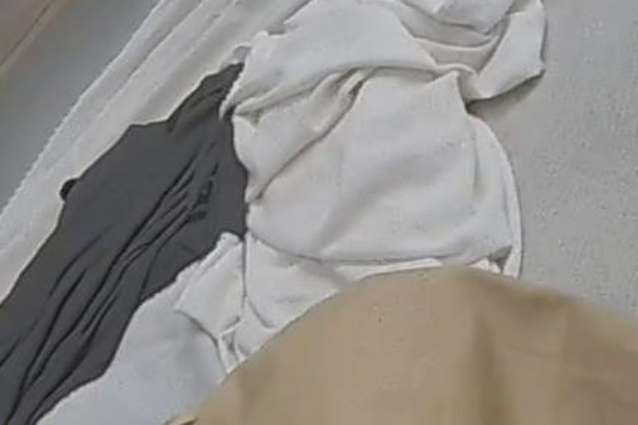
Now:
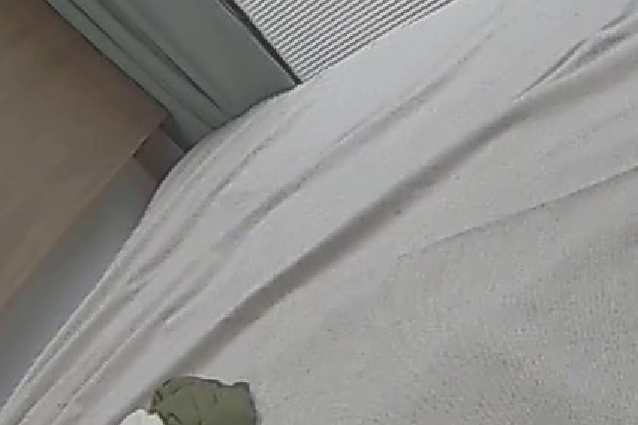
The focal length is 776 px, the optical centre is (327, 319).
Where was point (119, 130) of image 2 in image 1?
out of view
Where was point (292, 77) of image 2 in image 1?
out of view
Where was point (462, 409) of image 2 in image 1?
out of view
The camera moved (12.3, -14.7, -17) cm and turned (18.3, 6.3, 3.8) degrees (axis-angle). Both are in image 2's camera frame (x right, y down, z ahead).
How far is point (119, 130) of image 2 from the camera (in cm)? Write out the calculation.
Match in image 1: out of view, so can't triangulate
Estimated depth: about 141.1 cm
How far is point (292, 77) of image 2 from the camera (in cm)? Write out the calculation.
Match in image 1: out of view, so can't triangulate
Estimated depth: about 144.5 cm
